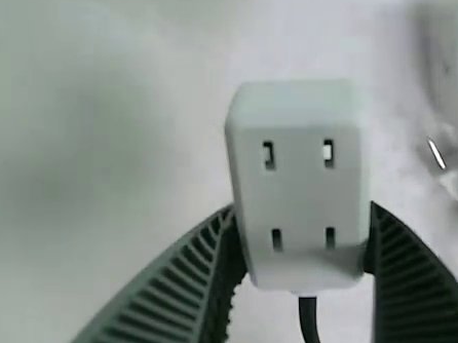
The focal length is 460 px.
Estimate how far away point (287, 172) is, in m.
0.099
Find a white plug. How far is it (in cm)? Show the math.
Position in the image: (296, 140)
Edge pixels: (234, 194), (367, 177)
Size in the image = sqrt((367 - 234)^2 + (194 - 177)^2) = 134 px
True size: about 3.0 cm
Distance from the camera = focal length * true size / size in the image = 460 * 3.0 / 134 = 10.3 cm
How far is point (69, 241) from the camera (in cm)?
22.4
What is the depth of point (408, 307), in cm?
9.0
